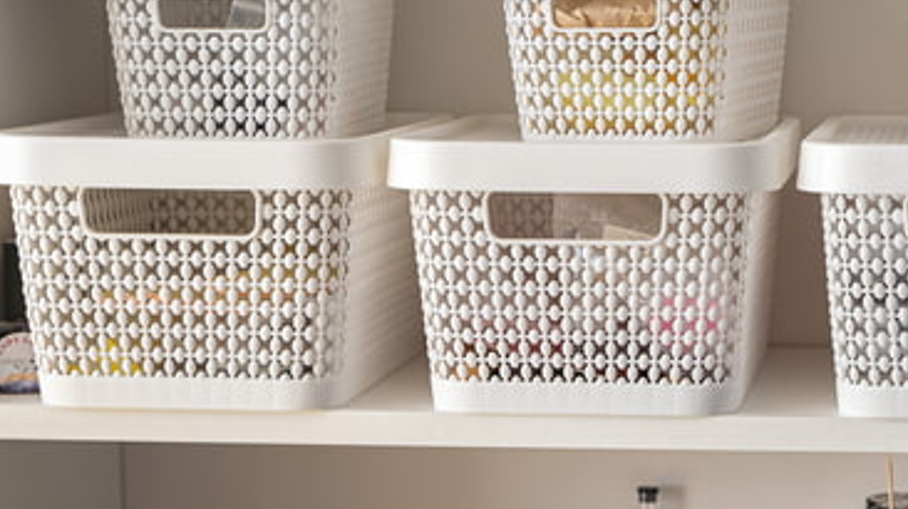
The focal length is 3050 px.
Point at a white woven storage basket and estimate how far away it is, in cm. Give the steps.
Location: (207, 269)
Opposite edges: (18, 239), (415, 294)
Apparent size = √((415 - 18)² + (294 - 239)²) = 401 px
Real size ≈ 18.1 cm
Depth = focal length · real size / apparent size = 3050 · 18.1 / 401 = 137.7 cm
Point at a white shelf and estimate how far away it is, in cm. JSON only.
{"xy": [750, 428], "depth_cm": 138.1}
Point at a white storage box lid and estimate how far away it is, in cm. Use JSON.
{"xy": [189, 160], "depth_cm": 135.9}
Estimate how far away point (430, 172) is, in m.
1.360
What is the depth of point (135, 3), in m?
1.397
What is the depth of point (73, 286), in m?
1.369
